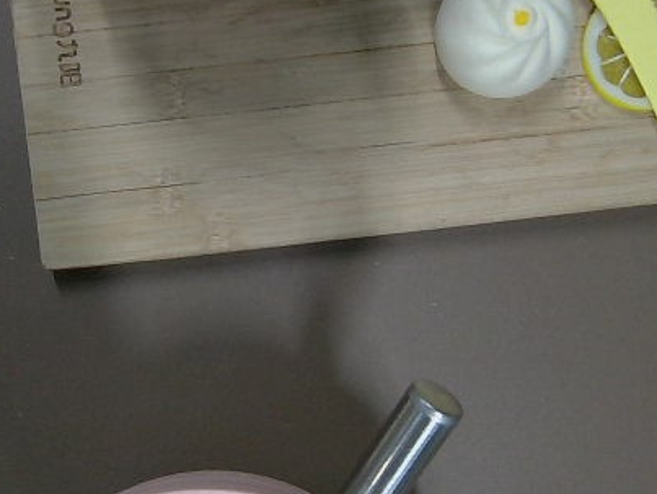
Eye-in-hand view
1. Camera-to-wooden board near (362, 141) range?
35.3 cm
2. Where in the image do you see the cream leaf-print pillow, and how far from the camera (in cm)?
There isn't a cream leaf-print pillow in this view.
